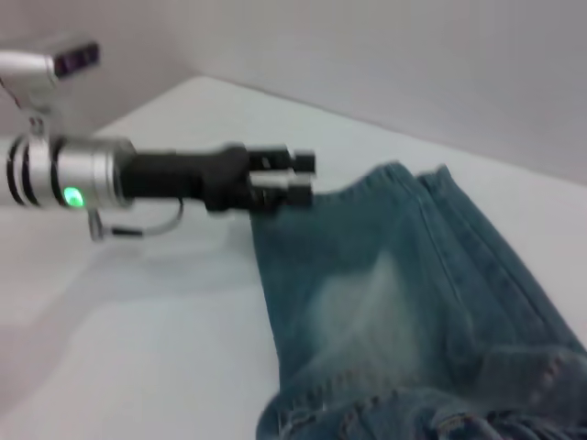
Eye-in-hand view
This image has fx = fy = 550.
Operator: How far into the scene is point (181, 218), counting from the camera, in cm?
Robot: 62.2 cm
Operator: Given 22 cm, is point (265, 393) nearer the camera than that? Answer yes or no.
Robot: no
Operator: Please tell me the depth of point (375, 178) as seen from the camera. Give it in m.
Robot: 0.566 m
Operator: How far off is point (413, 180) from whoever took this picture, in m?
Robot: 0.550 m
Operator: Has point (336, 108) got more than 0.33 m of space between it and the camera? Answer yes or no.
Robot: yes
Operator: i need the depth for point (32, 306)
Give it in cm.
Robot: 57.2 cm
